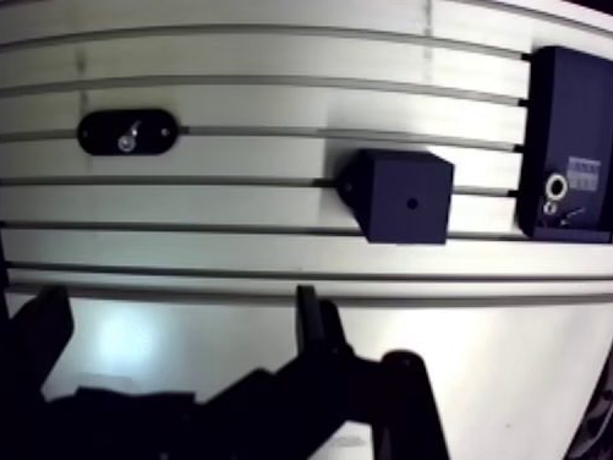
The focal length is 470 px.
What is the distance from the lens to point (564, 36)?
43.1cm

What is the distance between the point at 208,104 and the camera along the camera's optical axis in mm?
436

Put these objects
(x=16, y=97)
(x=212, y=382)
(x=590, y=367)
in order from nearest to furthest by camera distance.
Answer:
(x=16, y=97)
(x=212, y=382)
(x=590, y=367)

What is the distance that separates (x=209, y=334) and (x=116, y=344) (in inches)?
4.40

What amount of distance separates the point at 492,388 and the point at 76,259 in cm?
53.3

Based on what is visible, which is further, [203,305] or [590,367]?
[590,367]

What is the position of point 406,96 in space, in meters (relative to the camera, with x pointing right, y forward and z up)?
(0.101, 0.446, 0.133)

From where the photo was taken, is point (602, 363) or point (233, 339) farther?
point (602, 363)

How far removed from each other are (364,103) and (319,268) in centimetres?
17.6

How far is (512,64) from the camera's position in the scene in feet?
1.445

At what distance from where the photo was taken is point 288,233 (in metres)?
0.485

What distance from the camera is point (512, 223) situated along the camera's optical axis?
496 millimetres

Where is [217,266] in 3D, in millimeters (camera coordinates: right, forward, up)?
(-94, 487, -38)

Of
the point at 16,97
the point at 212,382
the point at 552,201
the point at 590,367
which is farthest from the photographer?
the point at 590,367

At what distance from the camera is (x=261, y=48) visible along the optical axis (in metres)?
0.423

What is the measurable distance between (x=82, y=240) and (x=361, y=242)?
301 millimetres

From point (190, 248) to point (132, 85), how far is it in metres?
0.180

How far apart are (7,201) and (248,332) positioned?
1.025 ft

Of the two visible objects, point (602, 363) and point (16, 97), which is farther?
point (602, 363)

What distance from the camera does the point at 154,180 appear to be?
1.511 ft

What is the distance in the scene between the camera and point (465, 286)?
1.697 feet

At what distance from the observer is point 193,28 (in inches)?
16.42

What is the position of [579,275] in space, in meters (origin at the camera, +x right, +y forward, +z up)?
(0.352, 0.526, -0.056)
